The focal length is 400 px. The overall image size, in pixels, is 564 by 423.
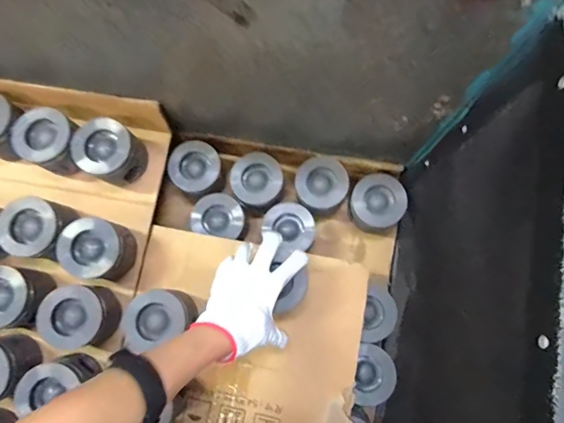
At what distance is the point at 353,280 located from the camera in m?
0.621

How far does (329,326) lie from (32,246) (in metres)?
0.460

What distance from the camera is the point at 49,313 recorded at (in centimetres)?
55.6

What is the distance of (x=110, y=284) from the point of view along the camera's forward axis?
62.9cm

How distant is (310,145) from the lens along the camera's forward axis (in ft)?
2.529

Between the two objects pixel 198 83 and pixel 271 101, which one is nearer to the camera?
pixel 198 83

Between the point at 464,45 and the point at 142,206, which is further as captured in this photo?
the point at 142,206

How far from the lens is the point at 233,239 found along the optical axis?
660 millimetres

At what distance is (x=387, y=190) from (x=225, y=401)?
0.420 metres

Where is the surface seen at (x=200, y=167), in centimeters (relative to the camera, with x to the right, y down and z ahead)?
(-14.4, -7.8, 69.6)

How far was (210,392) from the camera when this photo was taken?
61.1 cm

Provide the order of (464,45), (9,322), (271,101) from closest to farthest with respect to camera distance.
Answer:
(464,45) → (9,322) → (271,101)

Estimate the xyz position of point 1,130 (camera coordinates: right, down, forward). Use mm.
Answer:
(-442, -128, 623)

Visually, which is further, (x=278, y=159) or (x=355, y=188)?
(x=278, y=159)

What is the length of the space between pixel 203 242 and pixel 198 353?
0.282 meters

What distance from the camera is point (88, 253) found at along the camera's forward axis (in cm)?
58.7

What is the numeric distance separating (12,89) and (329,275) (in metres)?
0.588

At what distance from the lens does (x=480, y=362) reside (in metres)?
0.559

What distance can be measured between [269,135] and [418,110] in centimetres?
34.2

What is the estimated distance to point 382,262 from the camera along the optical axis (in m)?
0.705

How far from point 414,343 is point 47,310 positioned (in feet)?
1.875

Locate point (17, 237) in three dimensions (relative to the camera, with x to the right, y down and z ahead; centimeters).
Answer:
(-39.3, 3.8, 58.7)

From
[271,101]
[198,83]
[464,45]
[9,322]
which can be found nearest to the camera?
[464,45]
